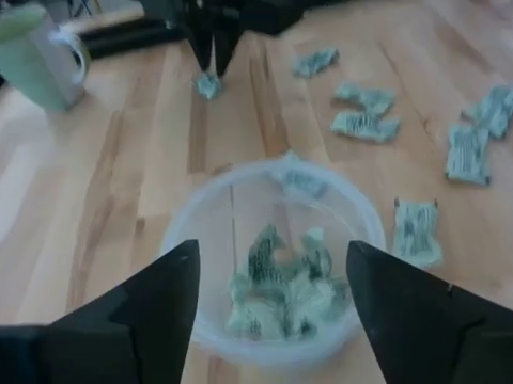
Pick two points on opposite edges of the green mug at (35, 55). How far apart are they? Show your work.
True span ≈ 8.7 cm
Edges: (11, 84), (58, 29)
Apparent span = √((58 − 11)² + (84 − 29)²) = 72 px
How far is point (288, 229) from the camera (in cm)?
26.5
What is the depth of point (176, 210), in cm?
30.1
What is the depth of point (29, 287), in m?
0.28
